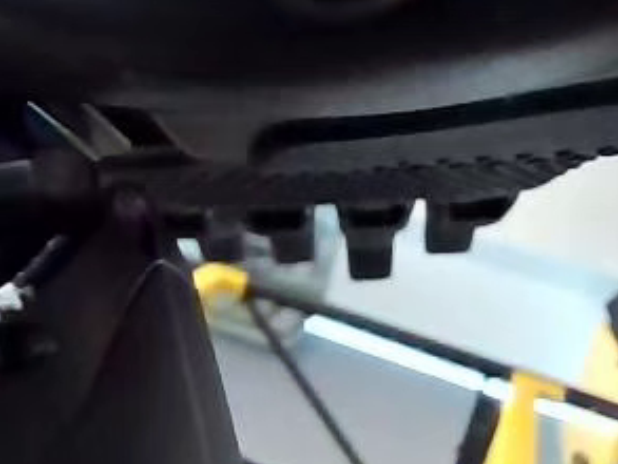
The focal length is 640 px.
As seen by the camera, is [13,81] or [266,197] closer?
[13,81]

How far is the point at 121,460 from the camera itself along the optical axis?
0.058 metres

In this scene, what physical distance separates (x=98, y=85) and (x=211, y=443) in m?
0.040

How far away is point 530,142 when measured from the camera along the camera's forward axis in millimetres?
70

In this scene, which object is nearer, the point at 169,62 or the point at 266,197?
the point at 169,62

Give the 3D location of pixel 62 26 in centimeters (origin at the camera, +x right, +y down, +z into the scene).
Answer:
(-1.9, -1.6, 5.0)

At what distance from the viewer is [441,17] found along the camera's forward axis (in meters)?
0.054

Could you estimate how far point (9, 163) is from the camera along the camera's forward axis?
5.9 centimetres

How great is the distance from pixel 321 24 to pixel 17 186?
1.23 inches

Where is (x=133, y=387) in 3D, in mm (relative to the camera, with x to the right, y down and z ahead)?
(-17, 15, 60)

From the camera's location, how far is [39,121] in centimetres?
6.2

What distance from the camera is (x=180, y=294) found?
0.235 ft

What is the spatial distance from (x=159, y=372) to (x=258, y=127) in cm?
2.7

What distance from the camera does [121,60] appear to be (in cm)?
5.2

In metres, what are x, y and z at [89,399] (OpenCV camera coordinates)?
(-0.020, 0.015, 0.056)

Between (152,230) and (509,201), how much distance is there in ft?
0.164

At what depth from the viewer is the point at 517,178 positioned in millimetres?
80

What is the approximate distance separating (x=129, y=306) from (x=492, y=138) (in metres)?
0.041

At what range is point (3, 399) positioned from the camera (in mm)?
50
